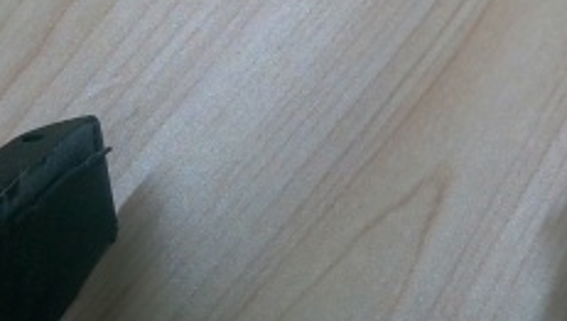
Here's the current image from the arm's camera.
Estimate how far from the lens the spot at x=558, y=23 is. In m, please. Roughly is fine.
0.11
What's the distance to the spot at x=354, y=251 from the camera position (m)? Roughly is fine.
0.10
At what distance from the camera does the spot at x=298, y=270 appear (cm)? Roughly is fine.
9
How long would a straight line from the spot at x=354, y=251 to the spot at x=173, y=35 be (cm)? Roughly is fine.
6
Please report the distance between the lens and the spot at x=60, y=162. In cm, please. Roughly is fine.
8
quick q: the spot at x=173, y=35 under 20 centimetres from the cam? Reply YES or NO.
YES
